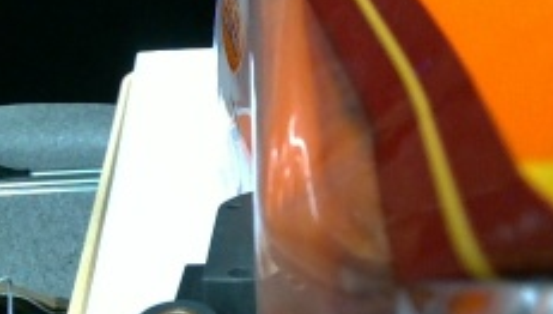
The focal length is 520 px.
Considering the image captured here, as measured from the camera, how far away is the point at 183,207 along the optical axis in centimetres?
30.5

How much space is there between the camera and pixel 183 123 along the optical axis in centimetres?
37.1

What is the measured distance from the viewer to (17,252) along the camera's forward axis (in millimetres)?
1130

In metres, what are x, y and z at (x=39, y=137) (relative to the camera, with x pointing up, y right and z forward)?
(0.049, -0.625, 1.374)

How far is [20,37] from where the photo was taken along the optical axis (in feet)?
3.86

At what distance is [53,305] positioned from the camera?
1.149 feet

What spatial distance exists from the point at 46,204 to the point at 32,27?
408 mm

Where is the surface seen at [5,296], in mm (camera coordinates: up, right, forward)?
(-85, -166, 311)

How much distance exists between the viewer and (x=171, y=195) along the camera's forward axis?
12.31 inches

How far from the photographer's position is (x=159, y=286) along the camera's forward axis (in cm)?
25.8

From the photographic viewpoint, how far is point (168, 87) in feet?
1.34

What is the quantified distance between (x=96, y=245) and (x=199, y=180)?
0.241 feet

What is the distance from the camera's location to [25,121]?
1.42 metres

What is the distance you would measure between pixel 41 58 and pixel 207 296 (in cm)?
127.1

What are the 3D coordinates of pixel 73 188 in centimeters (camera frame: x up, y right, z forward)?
(-7.9, -50.7, 129.3)

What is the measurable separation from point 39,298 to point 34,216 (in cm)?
96.3
